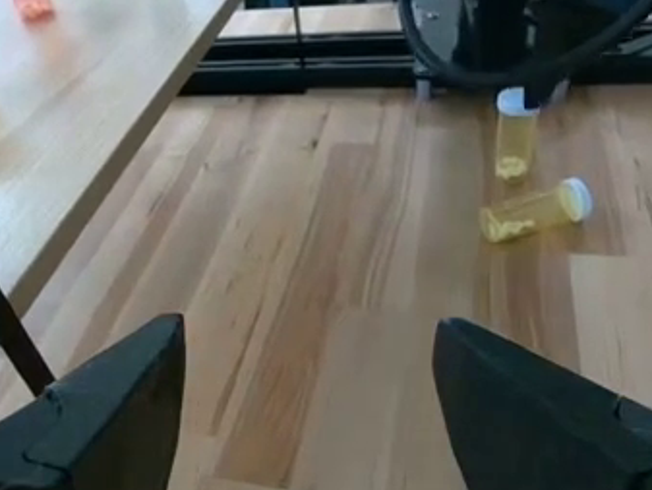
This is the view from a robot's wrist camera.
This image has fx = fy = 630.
[request] Report the depth value at the spot at pixel 602,157. A rough figure will do. Answer in a sentence.
[reply] The camera sees the spot at pixel 602,157 at a depth of 45 centimeters.
[request] What margin of depth does the spot at pixel 258,390 have over the spot at pixel 146,483? A rough figure will do. Answer in a sentence.
[reply] The difference in camera distance, the spot at pixel 258,390 minus the spot at pixel 146,483, is 25 centimeters.
[request] Depth check: is the spot at pixel 229,121 in front of the spot at pixel 641,322 from the camera's point of view? (yes/no)
[reply] no
[request] depth from camera for the spot at pixel 16,134
A rough figure will do. Answer in a sentence.
[reply] From the viewpoint of this photo, the spot at pixel 16,134 is 27 centimeters away.
[request] Report the depth value at the spot at pixel 614,88. A rough figure will do. Answer in a sentence.
[reply] The distance from the camera to the spot at pixel 614,88 comes out to 51 centimeters.
[request] Distance of the spot at pixel 16,134 relative to the spot at pixel 614,88? A rough figure will do. Answer in a sentence.
[reply] The actual distance between the spot at pixel 614,88 and the spot at pixel 16,134 is close to 44 centimeters.
